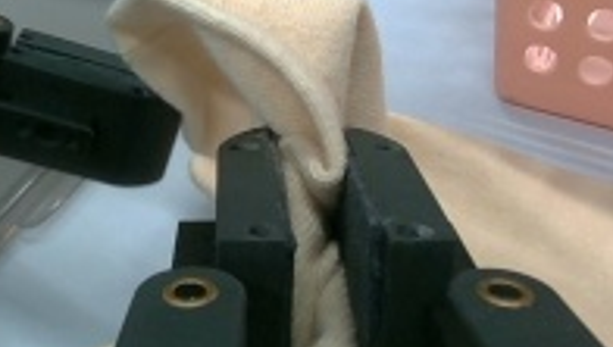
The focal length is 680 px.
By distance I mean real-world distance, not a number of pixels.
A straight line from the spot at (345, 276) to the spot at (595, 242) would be 10.9 cm long.
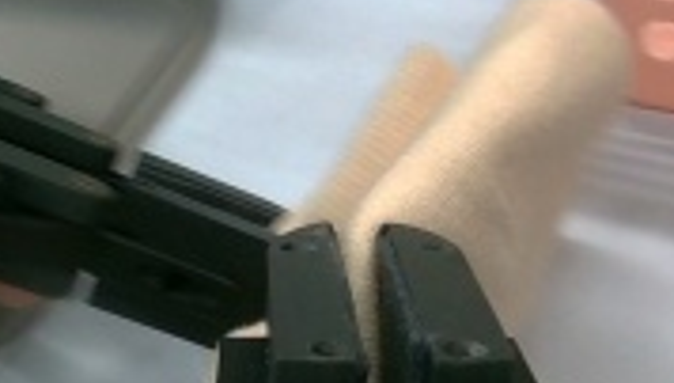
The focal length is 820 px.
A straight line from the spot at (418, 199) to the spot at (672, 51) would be 9.9 cm long.
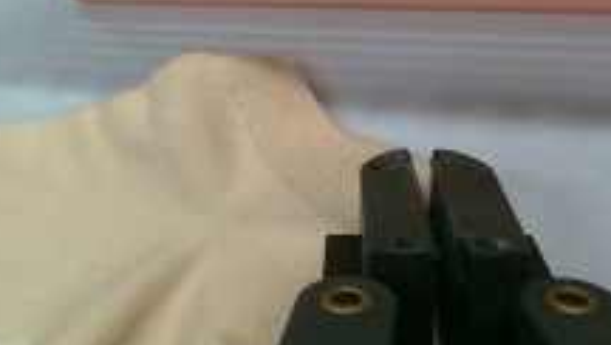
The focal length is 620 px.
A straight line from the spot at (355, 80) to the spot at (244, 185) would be 4.5 cm long.
